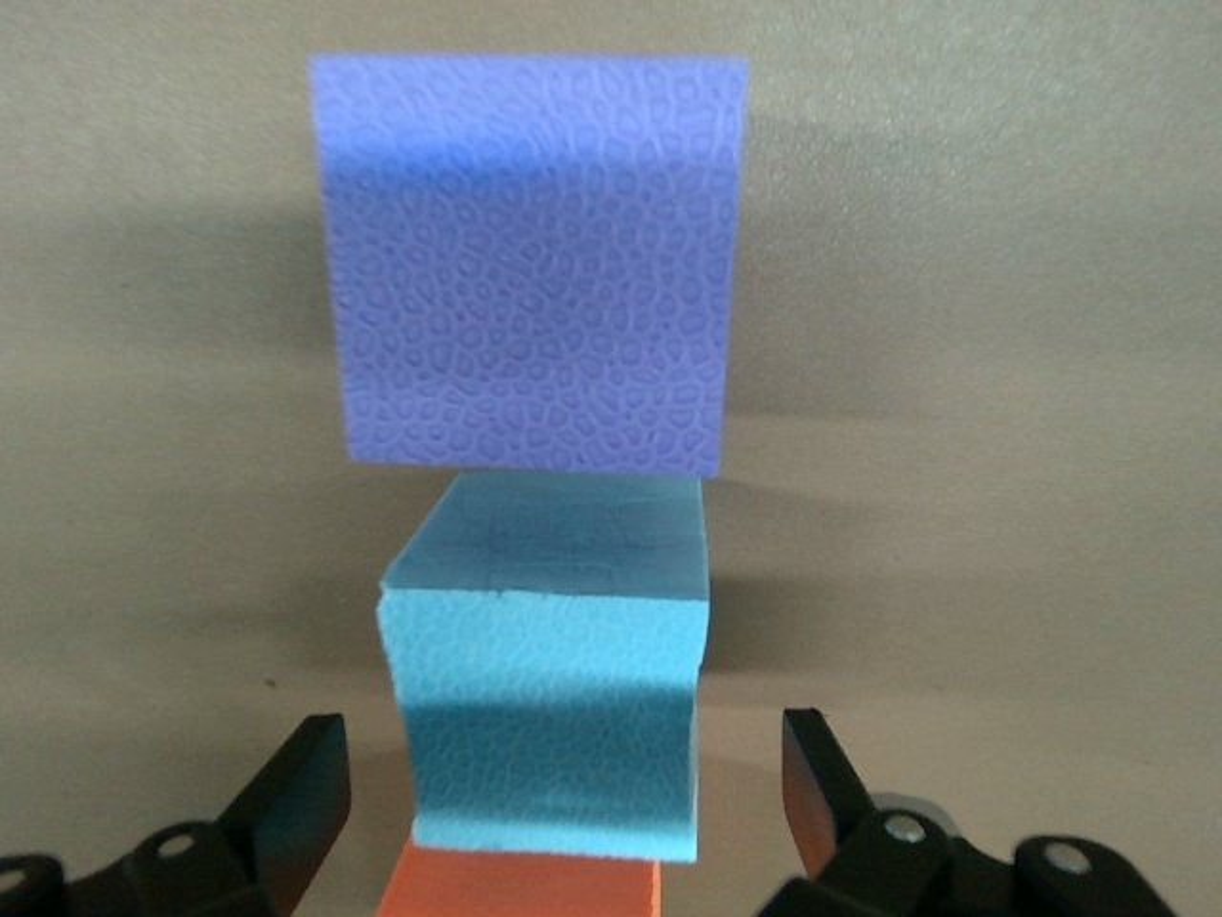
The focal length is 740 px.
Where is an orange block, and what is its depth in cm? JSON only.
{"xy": [434, 883], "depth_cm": 17.3}
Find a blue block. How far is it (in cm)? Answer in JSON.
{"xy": [545, 606], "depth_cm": 11.9}
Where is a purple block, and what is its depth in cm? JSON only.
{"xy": [531, 211], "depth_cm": 10.4}
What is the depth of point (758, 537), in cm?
19.0
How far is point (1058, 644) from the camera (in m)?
0.194
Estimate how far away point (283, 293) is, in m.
0.175
